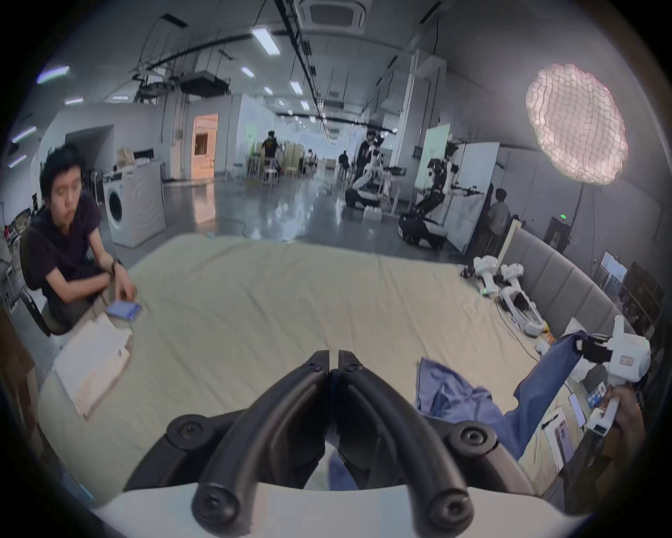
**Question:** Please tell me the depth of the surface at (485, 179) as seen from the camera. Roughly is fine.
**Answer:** 80 inches

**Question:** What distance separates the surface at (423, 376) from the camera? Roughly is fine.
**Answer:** 16 inches

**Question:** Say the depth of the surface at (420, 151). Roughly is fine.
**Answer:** 183 inches

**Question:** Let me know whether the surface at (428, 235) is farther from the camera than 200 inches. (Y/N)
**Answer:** N

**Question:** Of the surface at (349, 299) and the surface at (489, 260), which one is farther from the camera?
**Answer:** The surface at (489, 260)

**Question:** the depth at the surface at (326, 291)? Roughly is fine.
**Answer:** 26 inches

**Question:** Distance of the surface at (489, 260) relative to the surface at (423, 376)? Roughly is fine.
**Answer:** 29 inches

